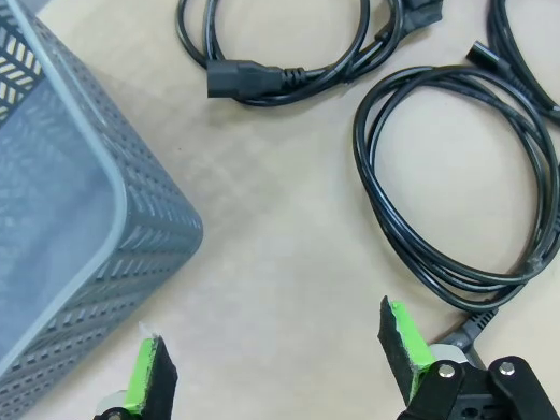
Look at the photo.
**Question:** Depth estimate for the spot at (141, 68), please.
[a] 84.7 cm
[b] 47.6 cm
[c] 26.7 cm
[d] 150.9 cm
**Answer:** [c] 26.7 cm

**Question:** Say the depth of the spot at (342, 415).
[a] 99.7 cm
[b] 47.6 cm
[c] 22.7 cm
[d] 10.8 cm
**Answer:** [c] 22.7 cm

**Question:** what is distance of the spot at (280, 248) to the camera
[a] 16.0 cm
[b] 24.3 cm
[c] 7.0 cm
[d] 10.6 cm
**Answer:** [b] 24.3 cm

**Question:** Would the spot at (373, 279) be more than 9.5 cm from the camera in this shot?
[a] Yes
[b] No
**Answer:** [a] Yes

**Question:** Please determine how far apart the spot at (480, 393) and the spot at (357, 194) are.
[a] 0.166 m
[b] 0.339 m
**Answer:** [a] 0.166 m

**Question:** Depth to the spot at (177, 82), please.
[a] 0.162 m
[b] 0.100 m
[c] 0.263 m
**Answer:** [c] 0.263 m

